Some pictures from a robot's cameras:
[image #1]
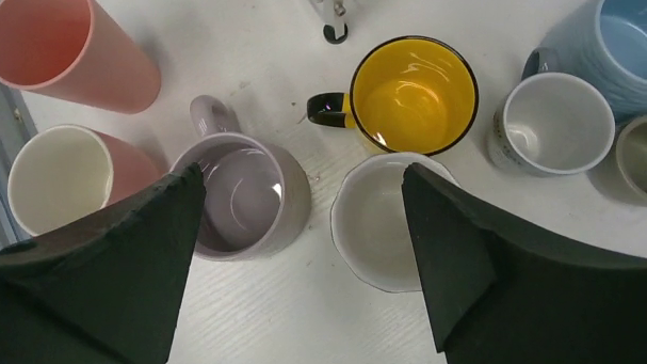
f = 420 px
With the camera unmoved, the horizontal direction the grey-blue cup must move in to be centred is left.
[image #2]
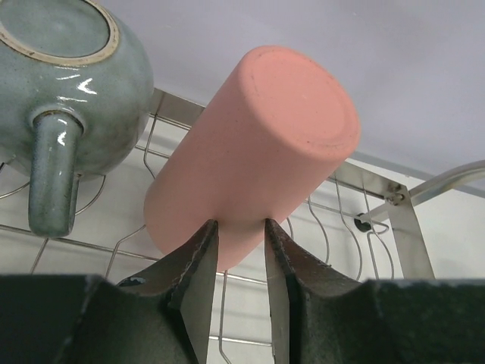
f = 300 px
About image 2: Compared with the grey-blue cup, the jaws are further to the right in the image.
